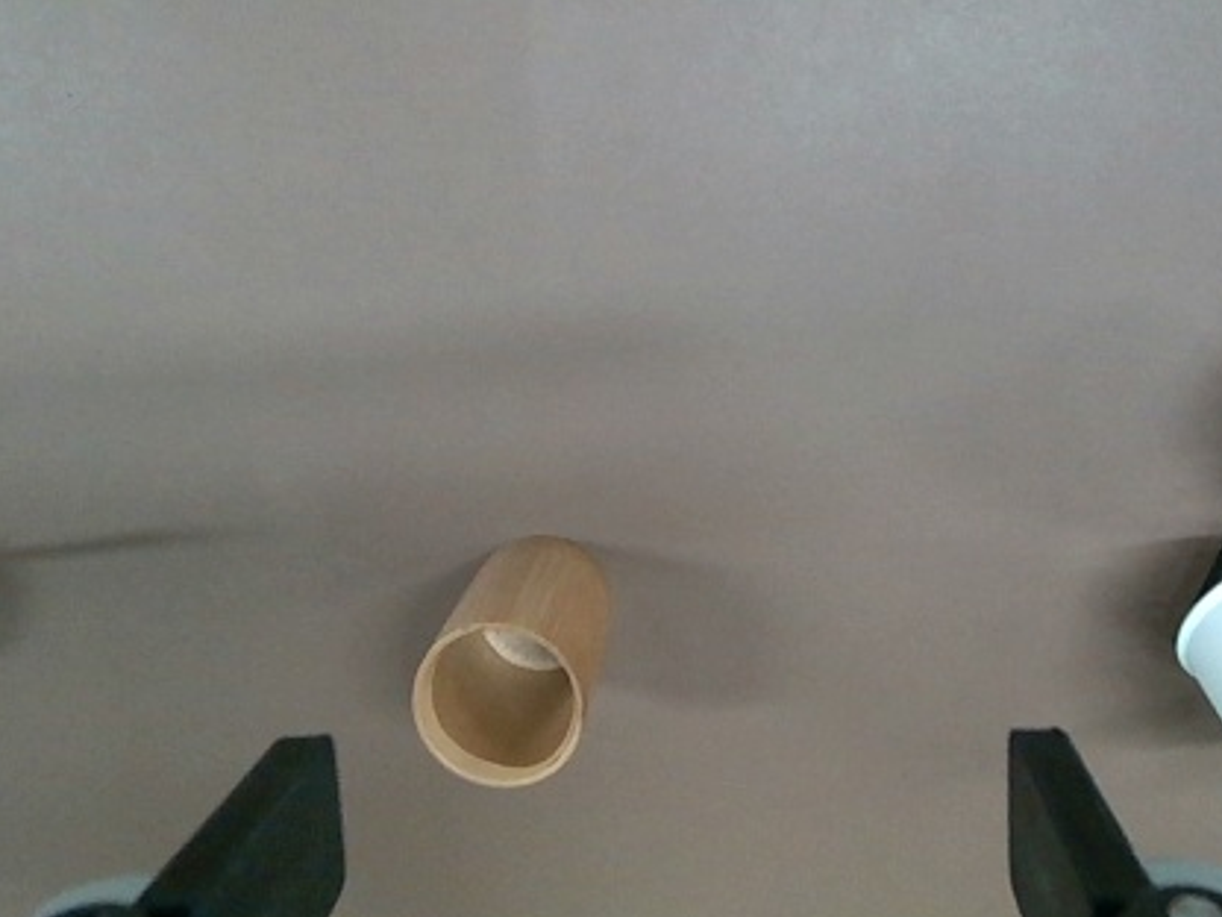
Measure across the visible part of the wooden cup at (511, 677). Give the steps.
Actual size ≈ 13.3 cm
Endpoints: (462, 777), (576, 548)
Size in pixels = √((576 - 462)² + (777 - 548)²) = 256 px
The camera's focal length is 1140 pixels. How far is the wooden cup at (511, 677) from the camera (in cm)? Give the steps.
Depth = focal length × actual size / size in pixels = 1140 × 13.3 / 256 = 59.2 cm
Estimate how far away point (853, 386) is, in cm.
63.3
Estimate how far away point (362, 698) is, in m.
0.657
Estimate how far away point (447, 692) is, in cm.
54.9
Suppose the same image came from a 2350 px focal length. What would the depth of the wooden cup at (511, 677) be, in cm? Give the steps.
Depth = focal length × actual size / size in pixels = 2350 × 13.3 / 256 = 122.1 cm
